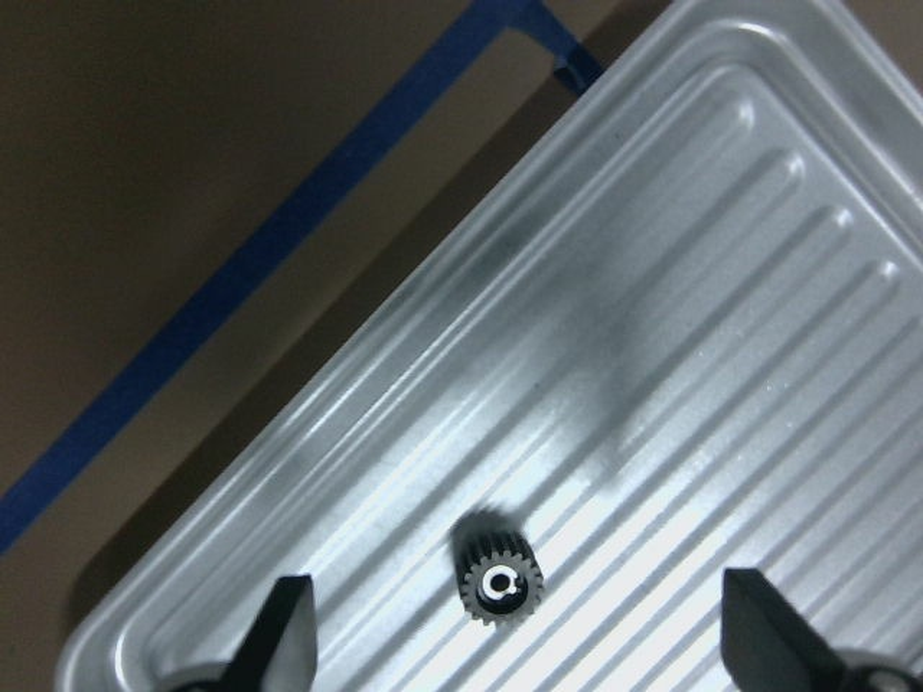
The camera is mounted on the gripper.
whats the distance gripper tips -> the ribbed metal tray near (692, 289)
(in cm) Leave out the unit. 8.7
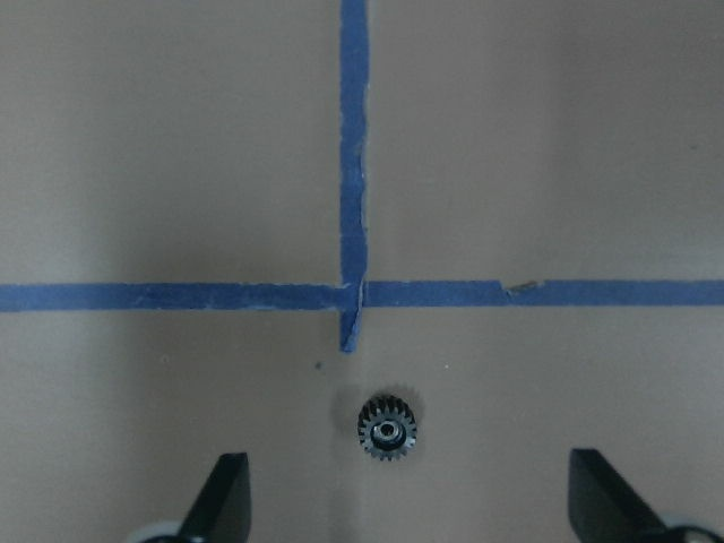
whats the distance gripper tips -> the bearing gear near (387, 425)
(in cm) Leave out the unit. 3.9
